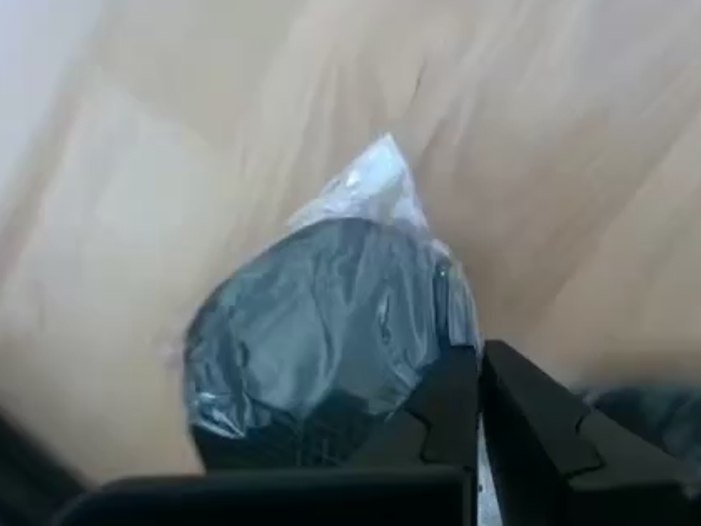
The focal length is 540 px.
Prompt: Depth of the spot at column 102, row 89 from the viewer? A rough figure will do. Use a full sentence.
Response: From the lens, the spot at column 102, row 89 is about 0.17 metres away.

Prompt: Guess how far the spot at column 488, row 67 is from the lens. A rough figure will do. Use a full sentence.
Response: The depth at the spot at column 488, row 67 is 0.12 metres.

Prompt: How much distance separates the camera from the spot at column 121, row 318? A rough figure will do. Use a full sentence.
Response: Seen from the camera, the spot at column 121, row 318 lies at a depth of 0.18 metres.

